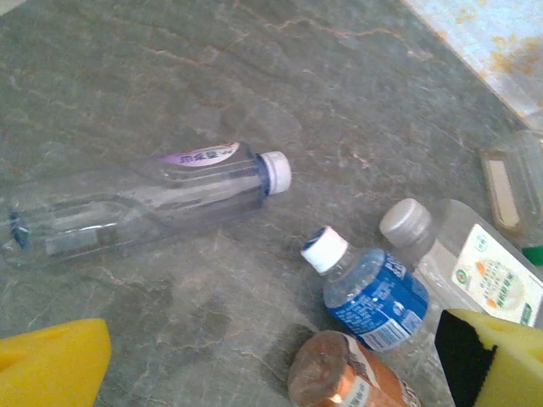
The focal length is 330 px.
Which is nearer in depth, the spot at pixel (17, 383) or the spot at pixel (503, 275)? I'd say the spot at pixel (17, 383).
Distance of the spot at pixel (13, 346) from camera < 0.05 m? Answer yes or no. no
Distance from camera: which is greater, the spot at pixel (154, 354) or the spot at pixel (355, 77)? The spot at pixel (355, 77) is deeper.
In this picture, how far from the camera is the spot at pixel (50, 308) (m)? That's 0.216 m.
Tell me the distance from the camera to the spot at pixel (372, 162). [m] It's 0.327 m away.
